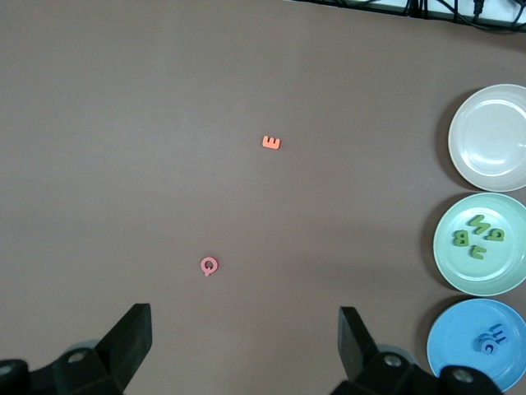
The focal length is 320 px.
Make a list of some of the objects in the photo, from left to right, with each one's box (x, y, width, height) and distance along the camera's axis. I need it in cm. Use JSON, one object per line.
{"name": "blue plate", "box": [427, 299, 99, 92], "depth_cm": 61.8}
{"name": "light green plate", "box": [433, 193, 93, 103], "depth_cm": 61.6}
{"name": "white plate", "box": [449, 84, 77, 108], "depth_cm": 60.5}
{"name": "green letter", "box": [454, 230, 15, 17], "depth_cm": 61.2}
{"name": "green letter", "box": [468, 215, 23, 20], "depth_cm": 61.2}
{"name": "green letter", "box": [471, 245, 16, 15], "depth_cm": 61.4}
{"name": "green letter", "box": [486, 229, 19, 12], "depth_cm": 61.0}

